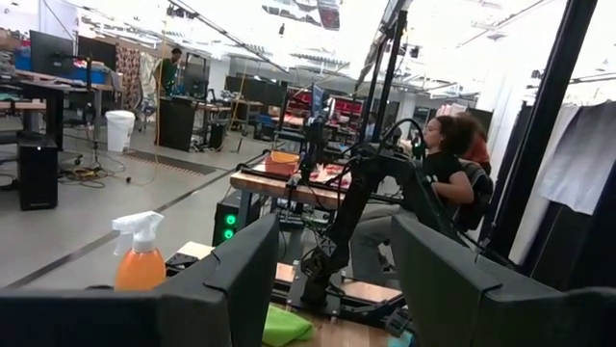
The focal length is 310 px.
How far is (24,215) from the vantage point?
8.609 feet

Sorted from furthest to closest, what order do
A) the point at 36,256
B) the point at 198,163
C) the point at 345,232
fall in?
the point at 198,163 > the point at 36,256 > the point at 345,232

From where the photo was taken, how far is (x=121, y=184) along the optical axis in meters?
3.709

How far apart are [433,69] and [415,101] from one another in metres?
0.575

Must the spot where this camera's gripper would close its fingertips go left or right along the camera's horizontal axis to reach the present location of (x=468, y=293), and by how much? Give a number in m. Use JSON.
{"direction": "right", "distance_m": 0.022}

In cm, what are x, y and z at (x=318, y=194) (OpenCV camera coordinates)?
(4.5, 10.1, 174.2)

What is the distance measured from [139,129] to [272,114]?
7.796ft

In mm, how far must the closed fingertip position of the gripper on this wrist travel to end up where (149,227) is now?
474

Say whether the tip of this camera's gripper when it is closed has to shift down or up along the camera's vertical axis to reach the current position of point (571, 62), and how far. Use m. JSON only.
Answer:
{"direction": "up", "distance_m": 0.235}

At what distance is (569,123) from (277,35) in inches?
171.24

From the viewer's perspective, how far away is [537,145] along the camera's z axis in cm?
62.0

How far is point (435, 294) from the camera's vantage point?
0.076m

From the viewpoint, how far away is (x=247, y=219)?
2122 millimetres

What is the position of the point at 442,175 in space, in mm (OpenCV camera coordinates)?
(821, -1, 1929)

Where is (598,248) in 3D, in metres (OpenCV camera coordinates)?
(1.917, 0.479, 2.051)

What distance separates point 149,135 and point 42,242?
355.7cm

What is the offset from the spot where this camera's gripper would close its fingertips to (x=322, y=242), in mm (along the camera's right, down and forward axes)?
(19, 132, 601)

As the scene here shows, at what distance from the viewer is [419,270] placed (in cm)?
8.4

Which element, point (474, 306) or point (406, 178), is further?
point (406, 178)

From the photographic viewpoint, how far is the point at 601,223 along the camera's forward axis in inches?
79.59

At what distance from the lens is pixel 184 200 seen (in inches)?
141.88

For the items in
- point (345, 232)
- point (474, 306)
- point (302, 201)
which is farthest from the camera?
point (302, 201)

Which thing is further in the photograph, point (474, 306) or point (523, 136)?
point (523, 136)

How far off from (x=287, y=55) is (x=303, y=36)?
0.427m

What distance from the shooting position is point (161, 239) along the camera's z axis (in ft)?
8.788

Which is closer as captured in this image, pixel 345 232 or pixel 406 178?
pixel 406 178

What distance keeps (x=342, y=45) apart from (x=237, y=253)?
18.908 feet
